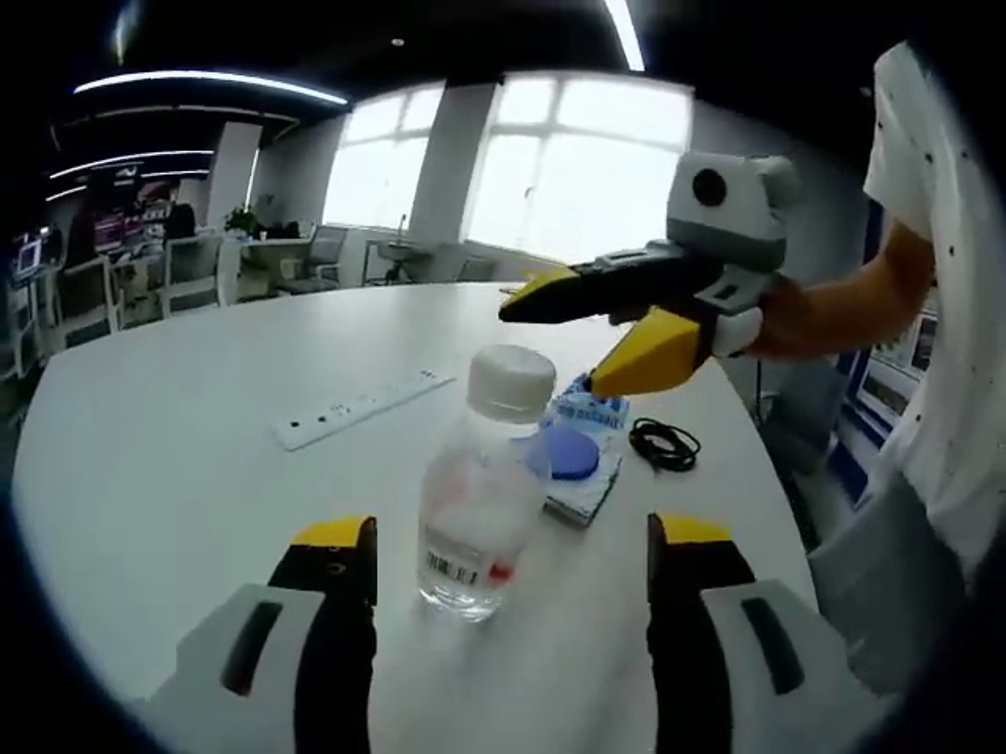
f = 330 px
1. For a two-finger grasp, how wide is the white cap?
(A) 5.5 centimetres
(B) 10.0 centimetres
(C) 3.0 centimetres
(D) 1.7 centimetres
(C)
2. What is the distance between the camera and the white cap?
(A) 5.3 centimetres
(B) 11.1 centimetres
(B)
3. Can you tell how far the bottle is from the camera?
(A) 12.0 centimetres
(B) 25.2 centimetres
(A)
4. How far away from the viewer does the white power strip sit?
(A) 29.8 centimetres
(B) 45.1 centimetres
(A)
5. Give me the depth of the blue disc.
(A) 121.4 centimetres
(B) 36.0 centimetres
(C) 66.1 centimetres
(B)
